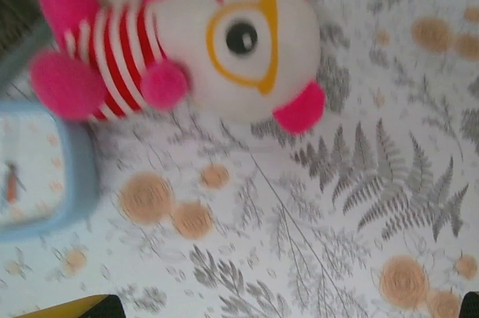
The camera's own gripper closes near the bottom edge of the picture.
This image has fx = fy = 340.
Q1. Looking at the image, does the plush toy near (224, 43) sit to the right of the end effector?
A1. no

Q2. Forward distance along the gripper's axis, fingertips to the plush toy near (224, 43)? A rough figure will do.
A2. Looking down the gripper's axis, the fingertips are behind the plush toy near (224, 43) by 0.16 m.

